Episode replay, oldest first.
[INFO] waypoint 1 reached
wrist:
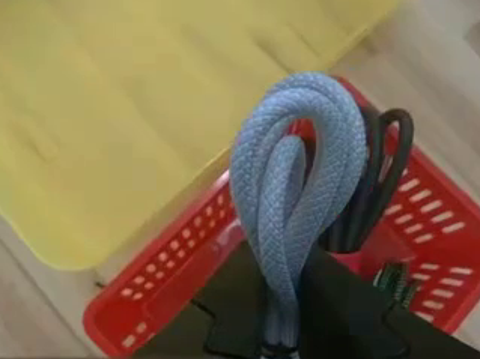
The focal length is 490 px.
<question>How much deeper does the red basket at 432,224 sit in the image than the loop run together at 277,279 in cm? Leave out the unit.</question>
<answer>15.1</answer>
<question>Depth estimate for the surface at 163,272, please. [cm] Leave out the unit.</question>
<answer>22.7</answer>
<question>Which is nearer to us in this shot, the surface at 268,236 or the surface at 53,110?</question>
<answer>surface at 268,236</answer>
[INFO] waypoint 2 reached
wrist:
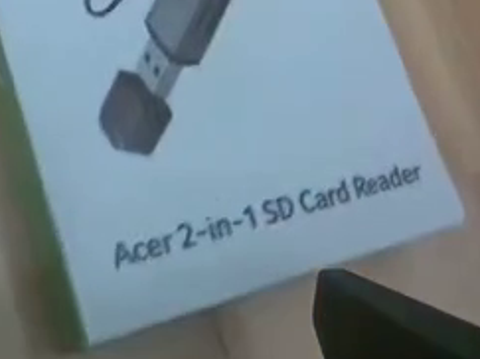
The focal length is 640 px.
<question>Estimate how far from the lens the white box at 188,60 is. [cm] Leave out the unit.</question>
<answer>11.9</answer>
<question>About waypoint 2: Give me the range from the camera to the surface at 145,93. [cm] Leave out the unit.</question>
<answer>11.3</answer>
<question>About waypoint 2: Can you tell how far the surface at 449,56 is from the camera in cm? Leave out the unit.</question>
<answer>18.1</answer>
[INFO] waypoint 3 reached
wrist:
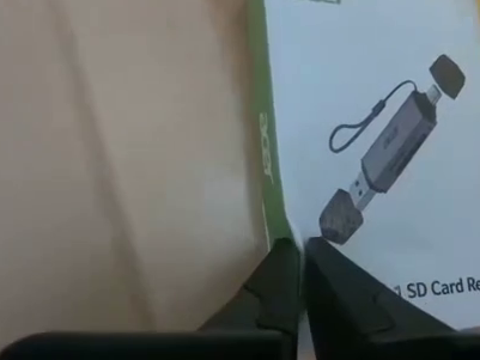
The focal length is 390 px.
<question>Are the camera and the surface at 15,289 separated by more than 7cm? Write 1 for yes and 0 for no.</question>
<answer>1</answer>
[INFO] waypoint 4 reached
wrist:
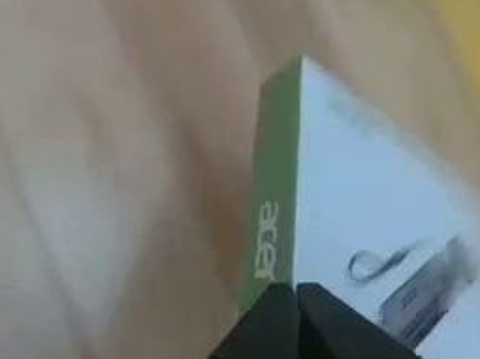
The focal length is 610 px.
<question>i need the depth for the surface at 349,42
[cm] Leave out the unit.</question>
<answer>23.7</answer>
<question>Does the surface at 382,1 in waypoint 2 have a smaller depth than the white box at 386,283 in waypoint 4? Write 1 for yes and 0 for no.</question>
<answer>0</answer>
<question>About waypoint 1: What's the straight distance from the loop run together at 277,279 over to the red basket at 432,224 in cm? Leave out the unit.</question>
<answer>17.4</answer>
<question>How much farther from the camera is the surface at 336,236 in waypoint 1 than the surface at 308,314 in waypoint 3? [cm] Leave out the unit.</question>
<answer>11.8</answer>
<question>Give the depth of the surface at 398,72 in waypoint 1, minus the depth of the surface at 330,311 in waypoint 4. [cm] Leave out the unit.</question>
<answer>19.8</answer>
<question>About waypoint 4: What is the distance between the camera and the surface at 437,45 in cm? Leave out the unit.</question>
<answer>26.5</answer>
